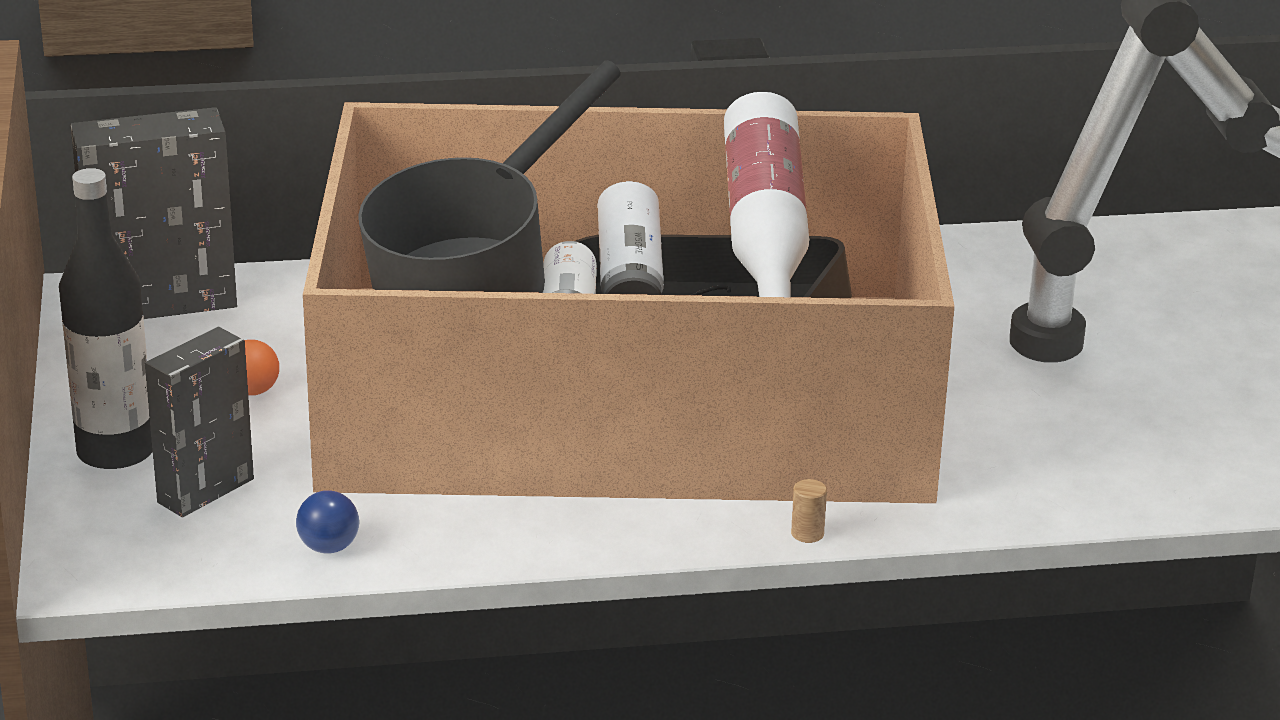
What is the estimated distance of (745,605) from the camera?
352.9 cm

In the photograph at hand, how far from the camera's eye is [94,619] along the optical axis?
8.057ft

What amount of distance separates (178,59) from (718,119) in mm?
2384

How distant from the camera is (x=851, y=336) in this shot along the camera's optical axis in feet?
8.288

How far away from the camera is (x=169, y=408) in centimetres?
251.9

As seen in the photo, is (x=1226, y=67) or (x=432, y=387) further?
(x=1226, y=67)

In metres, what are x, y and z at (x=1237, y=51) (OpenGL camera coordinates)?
(0.703, 0.363, -3.206)

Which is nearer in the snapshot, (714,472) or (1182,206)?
(714,472)

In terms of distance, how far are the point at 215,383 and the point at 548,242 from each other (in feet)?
1.644

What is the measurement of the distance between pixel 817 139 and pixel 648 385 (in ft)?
1.415

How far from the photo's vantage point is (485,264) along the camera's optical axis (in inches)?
99.28

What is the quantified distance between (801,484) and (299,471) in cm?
49.2

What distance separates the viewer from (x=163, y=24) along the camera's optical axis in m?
5.010

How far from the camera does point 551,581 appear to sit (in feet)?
8.228

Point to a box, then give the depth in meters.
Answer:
[167, 204], 2.829 meters

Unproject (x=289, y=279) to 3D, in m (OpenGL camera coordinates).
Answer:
(-0.382, 0.088, -2.969)

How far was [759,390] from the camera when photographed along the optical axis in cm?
255.8
